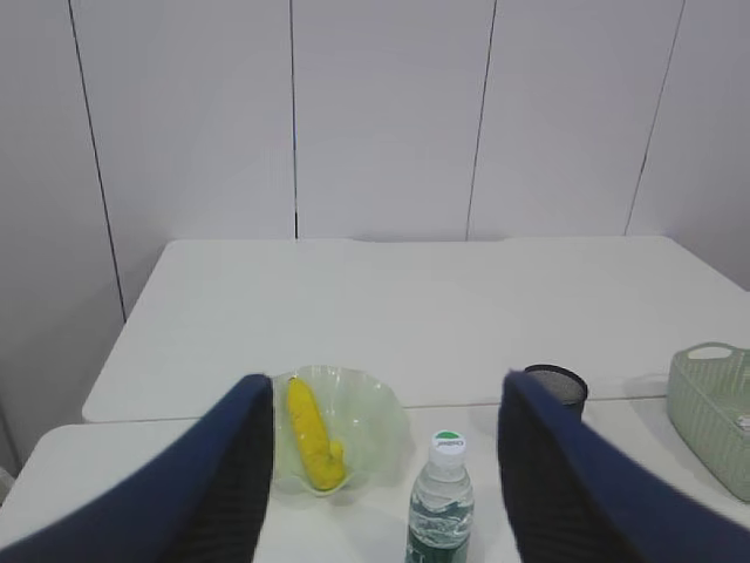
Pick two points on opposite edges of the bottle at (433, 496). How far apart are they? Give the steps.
True span ≈ 5.5 cm
Edges: (411, 495), (472, 500)
Apparent span = √((472 - 411)² + (500 - 495)²) = 61 px
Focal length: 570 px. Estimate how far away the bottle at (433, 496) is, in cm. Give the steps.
Depth = focal length · true span / apparent span = 570 · 5.5 / 61 = 51.4 cm
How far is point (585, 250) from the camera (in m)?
1.359
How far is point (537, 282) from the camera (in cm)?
119.9
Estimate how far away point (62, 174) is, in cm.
120.4
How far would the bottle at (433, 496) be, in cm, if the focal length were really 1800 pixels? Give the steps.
Depth = focal length · true span / apparent span = 1800 · 5.5 / 61 = 162.3 cm
